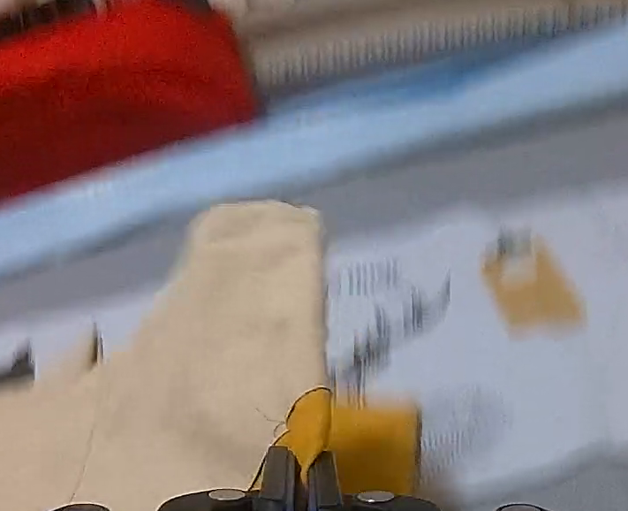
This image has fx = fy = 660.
**Question:** the camera and pixel (435, 417) more than 20 in apart? Write 1 for yes and 0 for no.
**Answer:** 0

**Question:** Measured from the camera, is pixel (534, 246) farther than pixel (314, 35)? Write 1 for yes and 0 for no.
**Answer:** 0

**Question:** What is the distance between the camera and pixel (218, 69)?
**Answer:** Close to 35.7 in.

**Question:** Which is nearer to us in this shot, pixel (616, 271) or pixel (403, 45)?
**Answer:** The nearer one is pixel (616, 271).

**Question:** What is the distance between the camera and pixel (554, 423)?
**Answer:** About 14.1 in from the camera.

**Question:** What is the distance between pixel (314, 35) and pixel (616, 271), measured point to point?
**Answer:** That's roughly 39.2 in.

**Question:** Tell me how far it is between pixel (218, 69) and pixel (403, 45).
**Answer:** Roughly 21.6 in.

**Question:** Please give distance of pixel (534, 246) from pixel (435, 417).
**Answer:** My estimate is 8.4 in.

